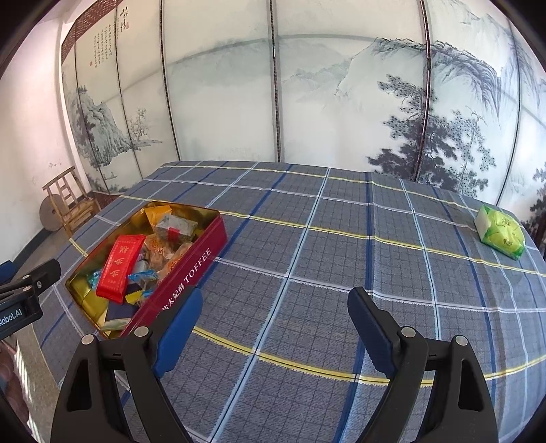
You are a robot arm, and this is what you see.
The distance between the lens and the spot at (322,385) is 6 in.
The distance between the lens and the spot at (223,180) is 20 in.
Relative to the spot at (305,364), the spot at (297,271) is further back by 4 in.
Seen from the camera, the spot at (338,179) lies at a depth of 19 in.
